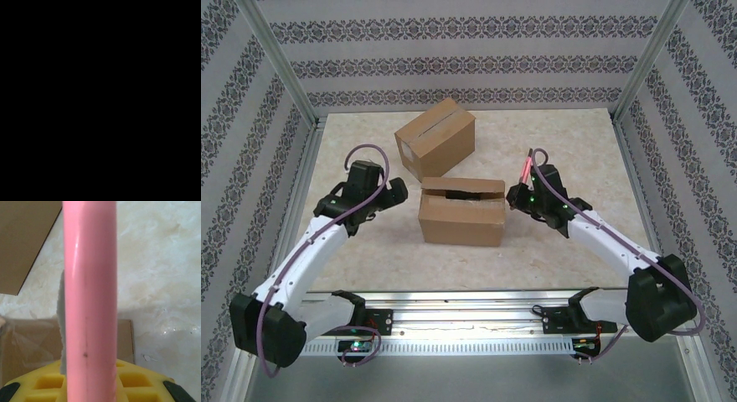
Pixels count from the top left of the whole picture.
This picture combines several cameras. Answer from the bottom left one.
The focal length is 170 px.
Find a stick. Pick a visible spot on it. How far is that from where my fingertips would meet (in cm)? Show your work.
Where the fingertips would meet: pixel (89, 364), depth ≈ 9.3 cm
Stick: pixel (90, 281), depth ≈ 4.6 cm
Forward = object depth - fingertip depth = 4.6 - 9.3 = -4.7 cm
Right of the fingertips ≈ 0.0 cm
Down from the fingertips ≈ -4.0 cm
Total distance = √(forward² + right² + down²) = √((-4.7)² + 0.0² + (-4.0)²) = 6.2 cm
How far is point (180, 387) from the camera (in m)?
0.061
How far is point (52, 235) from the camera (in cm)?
31.9
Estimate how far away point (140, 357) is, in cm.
20.2
